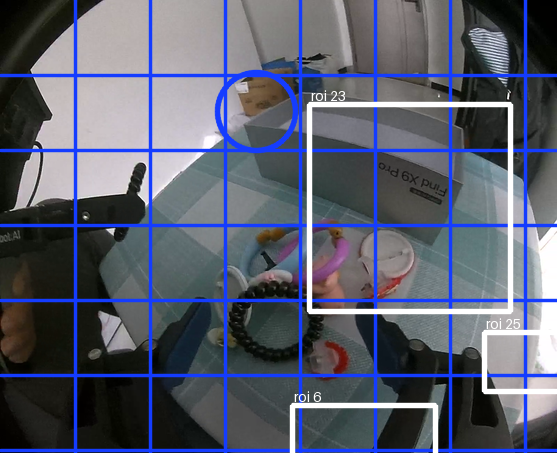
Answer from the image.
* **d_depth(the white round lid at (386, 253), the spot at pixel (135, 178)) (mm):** 33
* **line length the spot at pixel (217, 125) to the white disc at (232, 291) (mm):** 1141
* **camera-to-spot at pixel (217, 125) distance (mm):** 1003
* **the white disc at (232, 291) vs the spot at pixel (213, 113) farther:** spot at pixel (213, 113)
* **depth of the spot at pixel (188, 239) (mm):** 191
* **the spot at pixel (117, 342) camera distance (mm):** 586
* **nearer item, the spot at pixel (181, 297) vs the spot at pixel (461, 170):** spot at pixel (461, 170)
